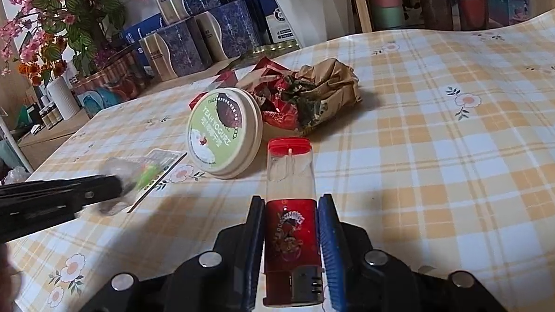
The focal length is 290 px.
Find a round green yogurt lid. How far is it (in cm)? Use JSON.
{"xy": [225, 131], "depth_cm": 25.7}
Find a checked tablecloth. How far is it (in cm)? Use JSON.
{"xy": [478, 162], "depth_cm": 19.5}
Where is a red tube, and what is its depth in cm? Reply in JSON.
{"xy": [289, 172], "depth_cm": 12.9}
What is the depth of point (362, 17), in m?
0.497
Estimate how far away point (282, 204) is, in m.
0.113
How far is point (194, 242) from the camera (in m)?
0.209
